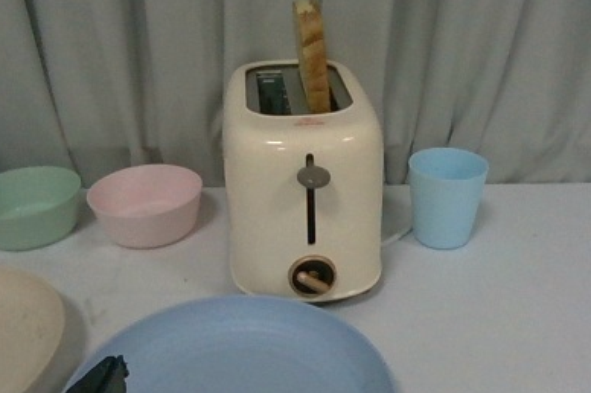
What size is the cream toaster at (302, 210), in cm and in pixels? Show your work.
True span ≈ 19.7 cm
Endpoints: (302, 84), (302, 299)
Span in pixels = 299 - 84 = 215 px
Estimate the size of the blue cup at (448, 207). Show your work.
True span ≈ 10.5 cm
Endpoints: (448, 148), (448, 249)
Span in pixels = 249 - 148 = 101 px
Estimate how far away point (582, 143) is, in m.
0.70
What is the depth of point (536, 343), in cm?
49.5
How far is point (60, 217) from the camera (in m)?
0.63
